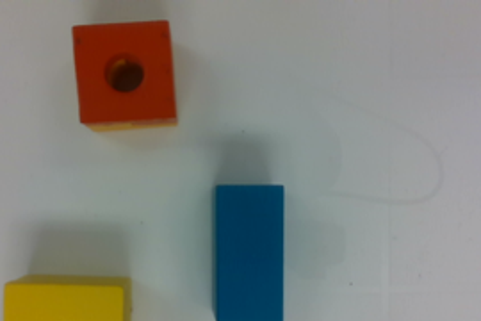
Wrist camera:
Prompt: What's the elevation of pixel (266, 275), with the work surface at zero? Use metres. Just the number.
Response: 0.028

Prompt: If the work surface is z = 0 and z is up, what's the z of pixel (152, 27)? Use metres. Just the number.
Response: 0.029

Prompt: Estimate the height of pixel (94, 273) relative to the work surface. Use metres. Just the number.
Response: 0.000

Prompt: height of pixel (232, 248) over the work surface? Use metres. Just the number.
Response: 0.028

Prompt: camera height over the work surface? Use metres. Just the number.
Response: 0.257

